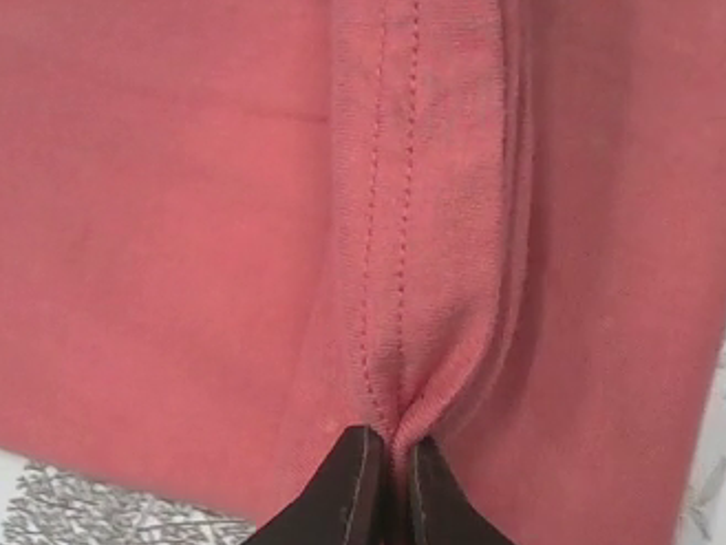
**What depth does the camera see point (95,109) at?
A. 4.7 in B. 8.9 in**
B

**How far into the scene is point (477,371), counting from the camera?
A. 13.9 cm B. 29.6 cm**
A

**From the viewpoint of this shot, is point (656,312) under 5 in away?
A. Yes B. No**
B

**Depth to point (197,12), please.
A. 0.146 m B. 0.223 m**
B

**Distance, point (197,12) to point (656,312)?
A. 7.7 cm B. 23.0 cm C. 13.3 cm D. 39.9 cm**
C

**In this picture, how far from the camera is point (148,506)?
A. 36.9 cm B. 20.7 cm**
B

